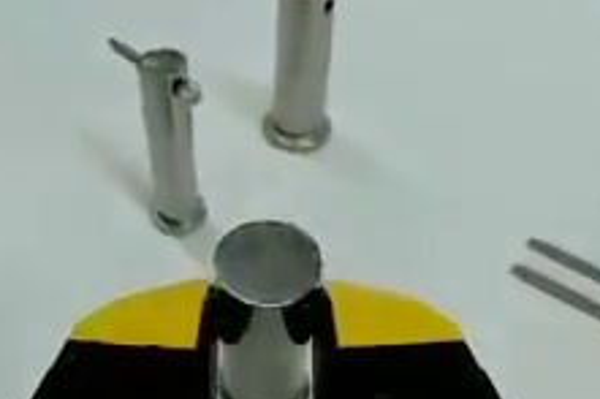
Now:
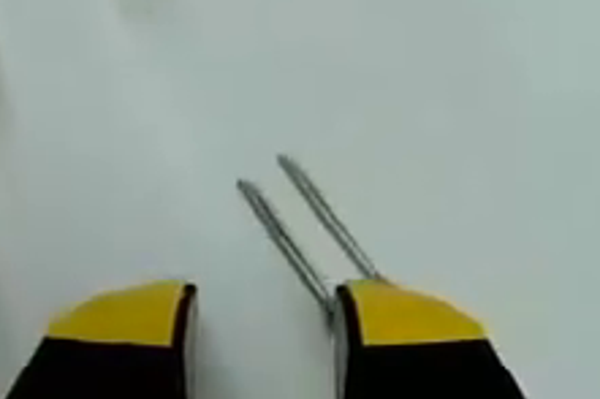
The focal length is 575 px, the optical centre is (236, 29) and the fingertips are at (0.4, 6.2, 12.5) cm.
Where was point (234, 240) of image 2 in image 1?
[547, 323]
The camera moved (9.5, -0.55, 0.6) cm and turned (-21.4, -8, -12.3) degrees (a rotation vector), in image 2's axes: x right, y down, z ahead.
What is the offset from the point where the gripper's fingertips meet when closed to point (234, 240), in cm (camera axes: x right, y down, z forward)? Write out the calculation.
In image 1: (547, 323)
Lens distortion: too large to triangulate
Depth ≈ 14.6 cm
Right of the camera ≈ -0.1 cm
Down from the camera ≈ 5.6 cm
Offset = (right, down, depth) − fingertips = (-0.1, 5.6, 14.6) − (0.4, 6.2, 12.5) = (-0.5, -0.6, 2.1) cm
Between the fingers? no
